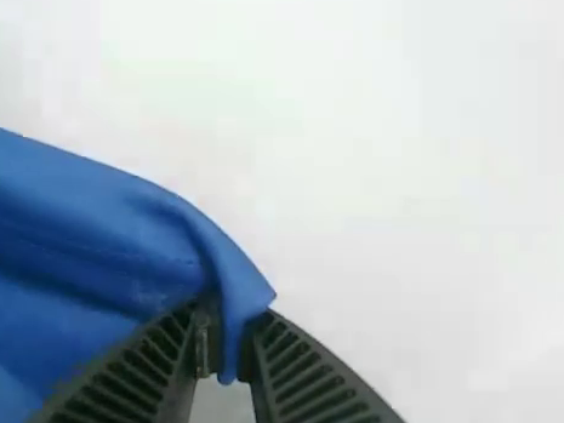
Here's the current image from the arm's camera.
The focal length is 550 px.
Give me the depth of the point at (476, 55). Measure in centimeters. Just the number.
24.1
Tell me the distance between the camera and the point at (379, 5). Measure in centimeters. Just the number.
24.2
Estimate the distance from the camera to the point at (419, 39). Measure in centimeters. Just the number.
24.0
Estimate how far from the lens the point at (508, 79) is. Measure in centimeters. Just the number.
23.9
